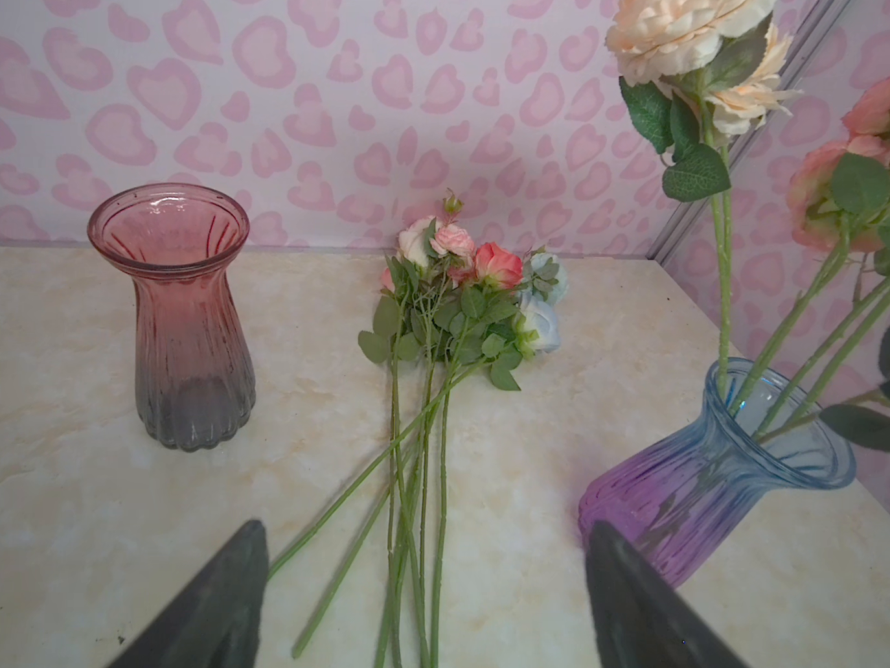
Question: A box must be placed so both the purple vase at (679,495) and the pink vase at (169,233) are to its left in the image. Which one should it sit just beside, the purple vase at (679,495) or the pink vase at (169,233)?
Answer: The purple vase

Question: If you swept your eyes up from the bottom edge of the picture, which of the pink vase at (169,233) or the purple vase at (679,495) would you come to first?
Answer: The purple vase

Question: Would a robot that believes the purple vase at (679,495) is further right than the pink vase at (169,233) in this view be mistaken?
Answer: No

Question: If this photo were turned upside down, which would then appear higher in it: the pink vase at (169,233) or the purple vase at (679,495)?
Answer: The purple vase

